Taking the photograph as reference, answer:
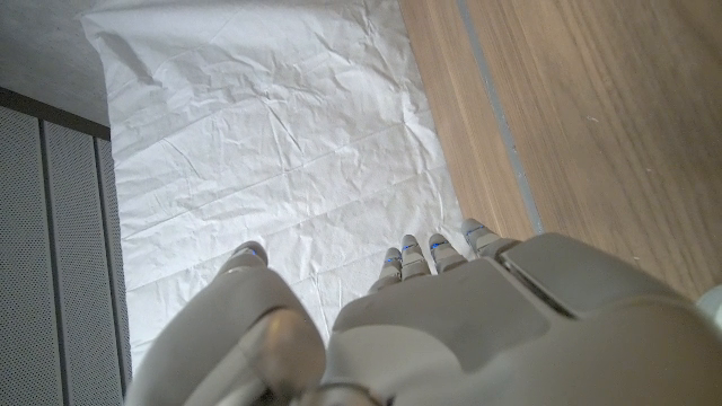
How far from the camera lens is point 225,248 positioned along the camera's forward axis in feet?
1.950

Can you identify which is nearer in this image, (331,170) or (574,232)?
(574,232)

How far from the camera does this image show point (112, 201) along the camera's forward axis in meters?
1.338

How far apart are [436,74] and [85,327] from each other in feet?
5.379

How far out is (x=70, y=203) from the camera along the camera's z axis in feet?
3.813

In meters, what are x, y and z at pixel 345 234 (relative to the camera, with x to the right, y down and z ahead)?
(-0.036, 0.037, 0.552)

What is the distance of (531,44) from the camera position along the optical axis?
0.191 meters

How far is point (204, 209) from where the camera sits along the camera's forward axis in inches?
24.16

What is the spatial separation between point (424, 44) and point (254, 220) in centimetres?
49.5

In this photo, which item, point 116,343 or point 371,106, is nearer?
point 371,106

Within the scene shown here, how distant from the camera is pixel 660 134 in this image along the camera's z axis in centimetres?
12.2

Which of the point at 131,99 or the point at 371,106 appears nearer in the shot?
the point at 371,106

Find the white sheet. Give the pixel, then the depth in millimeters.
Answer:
[282, 147], 598 millimeters

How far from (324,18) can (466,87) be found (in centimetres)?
44.4

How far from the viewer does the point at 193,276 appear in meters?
0.600

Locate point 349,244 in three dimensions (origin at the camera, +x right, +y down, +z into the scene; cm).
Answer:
(-2.9, 5.8, 54.9)

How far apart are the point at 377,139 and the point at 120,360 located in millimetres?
1551

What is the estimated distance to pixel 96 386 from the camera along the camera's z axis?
1.080 m
